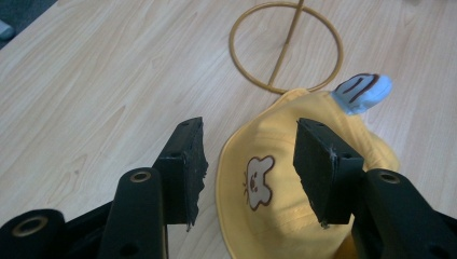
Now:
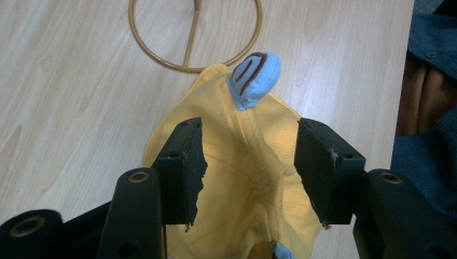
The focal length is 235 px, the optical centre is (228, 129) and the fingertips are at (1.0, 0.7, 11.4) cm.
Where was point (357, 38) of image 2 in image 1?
[430, 92]
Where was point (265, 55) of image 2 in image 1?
[376, 74]
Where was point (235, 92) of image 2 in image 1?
[341, 101]
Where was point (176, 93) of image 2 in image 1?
[258, 106]
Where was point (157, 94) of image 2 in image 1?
[242, 104]
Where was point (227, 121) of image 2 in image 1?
[336, 121]
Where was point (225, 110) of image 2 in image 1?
[334, 113]
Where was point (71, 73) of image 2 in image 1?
[174, 73]
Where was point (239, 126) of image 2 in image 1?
[349, 126]
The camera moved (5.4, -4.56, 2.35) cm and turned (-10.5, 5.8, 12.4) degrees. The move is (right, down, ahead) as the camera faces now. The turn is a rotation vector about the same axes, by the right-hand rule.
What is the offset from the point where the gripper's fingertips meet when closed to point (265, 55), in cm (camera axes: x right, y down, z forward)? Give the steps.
Same point in image 1: (376, 74)
Lens distortion: small
Without the rotation = (376, 74) rotated by (10.5, -5.8, -12.4) degrees = (334, 1)
Shift in x = 334 - 265 = 69 px
Pixels from centre = 334 - 228 = 106 px
Depth = (focal length * move right - pixels from centre * move ahead) / shift = (235 * 5.4 - 106 * 2.35) / 69 = (1269 - 249.1) / 69 = 1019.9 / 69 = 14.8 cm
Right of the camera = (x - centre x) * depth / focal length = (265 - 228) * 14.8 / 235 = 2.3 cm
Down from the camera = (y - centre y) * depth / focal length = (55 - 129) * 14.8 / 235 = -4.7 cm
Offset = (right, down, depth) - fingertips = (2.3, -4.7, 14.8) - (1.0, 0.7, 11.4) = (1.3, -5.4, 3.4) cm
Between the fingers? no
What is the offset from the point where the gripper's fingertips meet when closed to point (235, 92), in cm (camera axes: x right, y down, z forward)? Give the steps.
Same point in image 1: (341, 101)
Lens distortion: small
Without the rotation = (341, 101) rotated by (10.5, -5.8, -12.4) degrees = (304, 37)
Shift in x = 304 - 235 = 69 px
Pixels from centre = 304 - 228 = 76 px
Depth = (focal length * move right - pixels from centre * move ahead) / shift = (235 * 5.4 - 76 * 2.35) / 69 = (1269 - 178.6) / 69 = 1090.4 / 69 = 15.8 cm
Right of the camera = (x - centre x) * depth / focal length = (235 - 228) * 15.8 / 235 = 0.5 cm
Down from the camera = (y - centre y) * depth / focal length = (92 - 129) * 15.8 / 235 = -2.5 cm
Offset = (right, down, depth) - fingertips = (0.5, -2.5, 15.8) - (1.0, 0.7, 11.4) = (-0.5, -3.2, 4.4) cm
Between the fingers? no
